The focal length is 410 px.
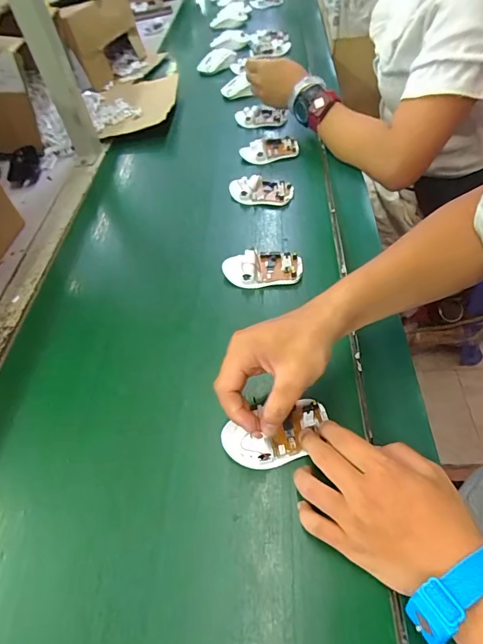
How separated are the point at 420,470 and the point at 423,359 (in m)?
1.125

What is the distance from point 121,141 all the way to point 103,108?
0.566ft

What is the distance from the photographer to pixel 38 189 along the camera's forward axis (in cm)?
74.2

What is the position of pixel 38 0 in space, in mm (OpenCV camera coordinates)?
(-310, -489, 649)

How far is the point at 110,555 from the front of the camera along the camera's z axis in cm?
32.7

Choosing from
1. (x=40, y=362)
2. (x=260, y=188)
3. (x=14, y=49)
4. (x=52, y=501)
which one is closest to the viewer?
(x=52, y=501)

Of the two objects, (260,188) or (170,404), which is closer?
(170,404)

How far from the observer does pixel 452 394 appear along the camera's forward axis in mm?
1201

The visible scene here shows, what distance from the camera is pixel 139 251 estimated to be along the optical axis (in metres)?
0.648

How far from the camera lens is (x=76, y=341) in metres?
0.540

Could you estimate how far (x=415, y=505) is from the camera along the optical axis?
0.266 metres

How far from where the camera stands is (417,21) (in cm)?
59.0

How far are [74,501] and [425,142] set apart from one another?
0.614m

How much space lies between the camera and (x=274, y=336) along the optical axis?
12.64 inches

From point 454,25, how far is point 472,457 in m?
0.980

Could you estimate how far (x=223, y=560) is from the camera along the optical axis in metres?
0.317

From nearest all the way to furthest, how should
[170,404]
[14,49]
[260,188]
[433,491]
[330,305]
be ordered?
[433,491], [330,305], [170,404], [260,188], [14,49]

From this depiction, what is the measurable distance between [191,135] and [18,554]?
727 millimetres

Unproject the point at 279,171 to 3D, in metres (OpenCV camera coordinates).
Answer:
(0.062, -0.242, 0.671)

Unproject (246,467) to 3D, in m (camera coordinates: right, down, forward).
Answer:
(0.005, 0.130, 0.357)

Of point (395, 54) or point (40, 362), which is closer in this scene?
point (40, 362)

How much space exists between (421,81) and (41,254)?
583 mm

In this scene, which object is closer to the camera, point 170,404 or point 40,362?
point 170,404
